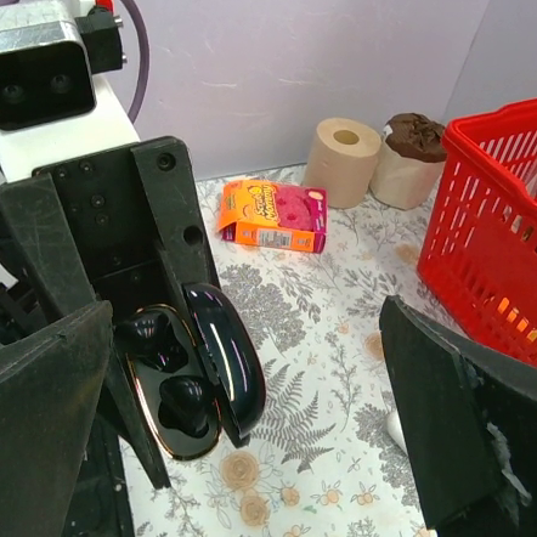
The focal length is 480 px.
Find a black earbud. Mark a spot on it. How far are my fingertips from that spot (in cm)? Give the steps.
Where the fingertips would meet: at (246, 312), depth ~ 14.9 cm
Black earbud: at (186, 396), depth ~ 14.9 cm
Ahead = object depth - fingertip depth = 14.9 - 14.9 = 0.0 cm
Right of the fingertips ~ -1.9 cm
Down from the fingertips ~ 2.6 cm
Distance = sqrt(ahead**2 + right**2 + down**2) = sqrt(0.0**2 + (-1.9)**2 + 2.6**2) = 3.2 cm
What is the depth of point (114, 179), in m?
0.202
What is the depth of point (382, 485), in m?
0.497
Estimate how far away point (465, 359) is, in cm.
9.5
